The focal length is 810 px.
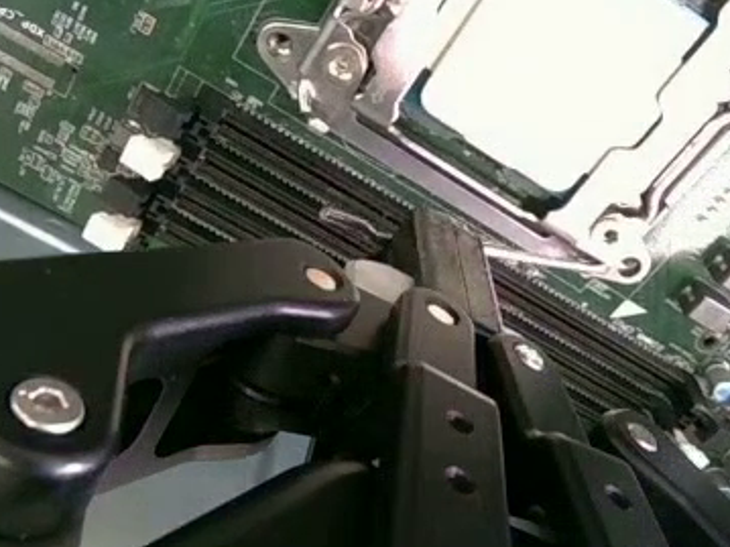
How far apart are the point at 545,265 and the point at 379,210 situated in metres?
0.041

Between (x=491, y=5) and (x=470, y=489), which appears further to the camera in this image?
(x=491, y=5)

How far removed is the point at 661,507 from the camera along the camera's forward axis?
0.342ft

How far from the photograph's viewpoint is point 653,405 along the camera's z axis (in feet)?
0.670

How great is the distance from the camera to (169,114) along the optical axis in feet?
0.516

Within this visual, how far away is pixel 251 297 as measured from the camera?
0.332ft

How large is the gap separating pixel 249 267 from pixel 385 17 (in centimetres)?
7.4

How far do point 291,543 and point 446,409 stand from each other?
0.089ft

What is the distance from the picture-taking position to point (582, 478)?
91mm

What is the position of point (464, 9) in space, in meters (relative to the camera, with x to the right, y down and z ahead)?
(0.019, -0.050, 0.155)

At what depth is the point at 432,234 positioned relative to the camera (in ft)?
0.492

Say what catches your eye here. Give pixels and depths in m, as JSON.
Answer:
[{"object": "cpu", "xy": [560, 49], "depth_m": 0.156}]

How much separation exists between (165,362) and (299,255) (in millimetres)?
30

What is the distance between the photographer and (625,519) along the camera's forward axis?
0.087 m

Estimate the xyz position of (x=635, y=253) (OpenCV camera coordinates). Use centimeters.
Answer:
(6.3, -0.5, 18.7)

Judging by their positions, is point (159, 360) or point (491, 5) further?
point (491, 5)

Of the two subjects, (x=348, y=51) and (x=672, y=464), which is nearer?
(x=672, y=464)

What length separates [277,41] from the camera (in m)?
0.168
